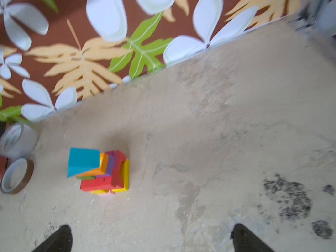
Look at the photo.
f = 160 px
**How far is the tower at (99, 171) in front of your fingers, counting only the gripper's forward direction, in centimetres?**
13

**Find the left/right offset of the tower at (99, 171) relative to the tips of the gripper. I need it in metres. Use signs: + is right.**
-0.07

